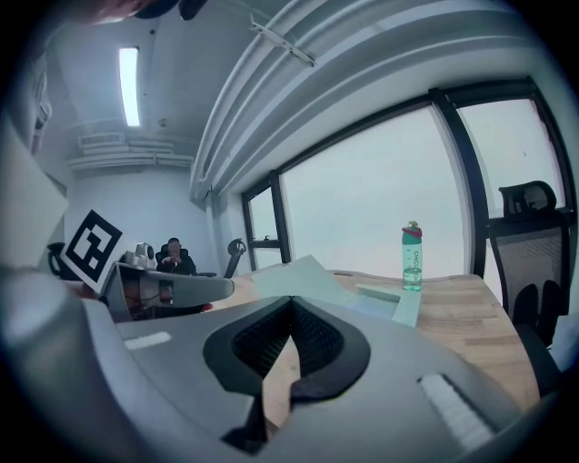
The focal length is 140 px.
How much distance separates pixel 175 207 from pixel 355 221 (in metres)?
3.108

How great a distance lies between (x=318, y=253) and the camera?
52.21 inches

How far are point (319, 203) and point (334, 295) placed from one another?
913mm

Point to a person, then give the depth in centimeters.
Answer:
(174, 259), 150.4 centimeters

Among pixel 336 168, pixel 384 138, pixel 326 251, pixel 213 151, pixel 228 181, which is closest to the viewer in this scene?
pixel 384 138

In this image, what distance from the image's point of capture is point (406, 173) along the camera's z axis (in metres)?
0.677

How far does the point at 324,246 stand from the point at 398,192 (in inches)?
30.31

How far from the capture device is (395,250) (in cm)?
79.7

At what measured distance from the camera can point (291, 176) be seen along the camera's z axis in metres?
1.481

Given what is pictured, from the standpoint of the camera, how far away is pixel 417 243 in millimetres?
379

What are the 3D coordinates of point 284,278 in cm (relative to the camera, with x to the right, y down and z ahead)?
(-1.8, 18.4, 52.1)

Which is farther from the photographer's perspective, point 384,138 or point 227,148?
point 227,148

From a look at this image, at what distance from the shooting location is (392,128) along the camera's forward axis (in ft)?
2.199

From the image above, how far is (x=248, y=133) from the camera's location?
3.745ft

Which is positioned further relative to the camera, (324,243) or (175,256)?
(175,256)

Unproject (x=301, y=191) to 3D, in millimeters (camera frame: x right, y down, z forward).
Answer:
(123, -425, 1395)

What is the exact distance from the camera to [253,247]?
7.338 ft

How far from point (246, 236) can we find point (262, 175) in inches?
41.62
